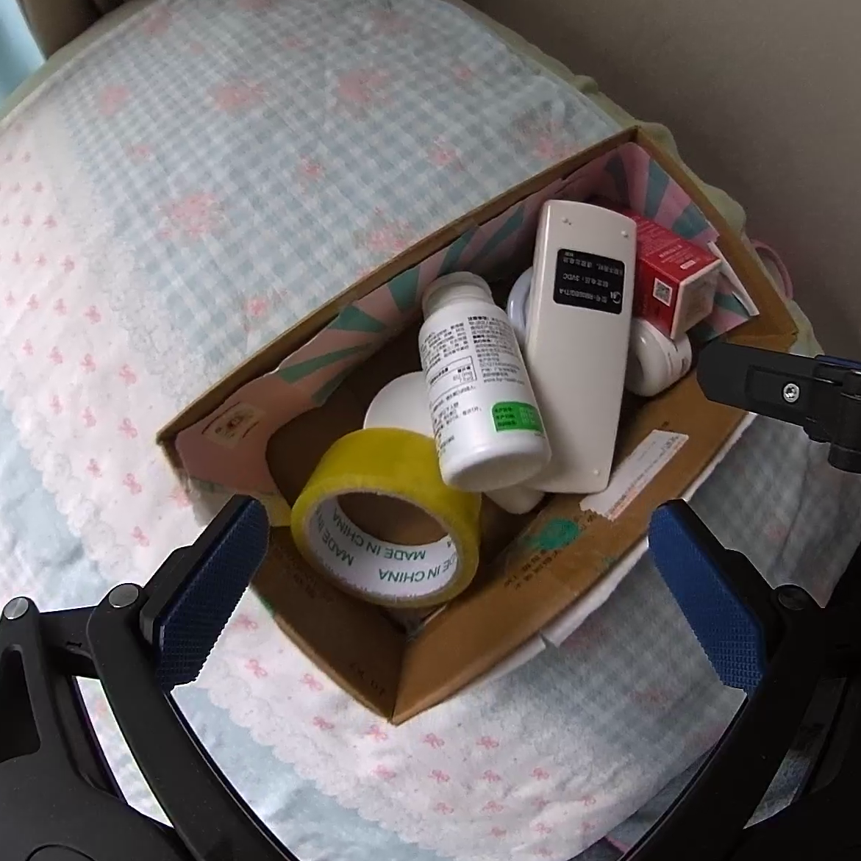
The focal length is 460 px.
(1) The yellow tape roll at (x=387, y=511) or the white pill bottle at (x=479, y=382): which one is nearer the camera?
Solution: Looks like the white pill bottle.
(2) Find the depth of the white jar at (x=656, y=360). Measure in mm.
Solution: 255 mm or so.
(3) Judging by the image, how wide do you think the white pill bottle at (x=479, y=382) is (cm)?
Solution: It measures about 5 cm.
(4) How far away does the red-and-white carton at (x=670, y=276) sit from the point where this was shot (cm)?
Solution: Maybe 22 cm.
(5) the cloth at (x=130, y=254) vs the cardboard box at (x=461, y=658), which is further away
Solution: The cloth is more distant.
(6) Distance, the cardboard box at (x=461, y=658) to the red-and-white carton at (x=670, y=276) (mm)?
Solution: My estimate is 221 mm.
